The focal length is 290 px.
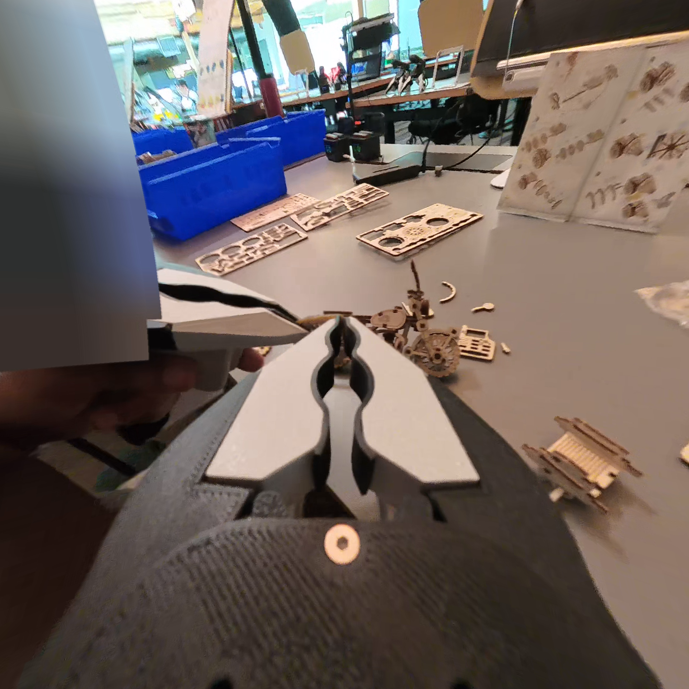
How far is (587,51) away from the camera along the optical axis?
12.43 inches

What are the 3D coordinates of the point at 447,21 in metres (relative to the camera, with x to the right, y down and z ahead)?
(0.528, -1.651, 1.479)

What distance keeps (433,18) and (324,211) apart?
1822 mm

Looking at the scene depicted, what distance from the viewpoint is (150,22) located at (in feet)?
13.290

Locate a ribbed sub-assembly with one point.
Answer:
(581,462)

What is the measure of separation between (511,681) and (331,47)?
23.044 ft

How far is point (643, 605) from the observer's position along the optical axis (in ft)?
0.415

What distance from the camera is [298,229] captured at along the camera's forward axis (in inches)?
19.77

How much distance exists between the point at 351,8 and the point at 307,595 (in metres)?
7.665

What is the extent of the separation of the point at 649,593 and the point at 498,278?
25.9 cm

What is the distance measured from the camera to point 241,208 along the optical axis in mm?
598

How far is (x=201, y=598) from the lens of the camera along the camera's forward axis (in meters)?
0.044

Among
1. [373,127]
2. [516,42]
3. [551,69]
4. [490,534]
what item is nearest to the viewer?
[490,534]

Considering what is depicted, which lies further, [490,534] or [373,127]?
[373,127]

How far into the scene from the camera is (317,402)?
84 mm

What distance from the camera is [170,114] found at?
426.9 cm

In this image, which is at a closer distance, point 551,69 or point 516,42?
point 551,69

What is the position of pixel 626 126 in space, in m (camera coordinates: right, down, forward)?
(0.311, -0.240, 0.318)
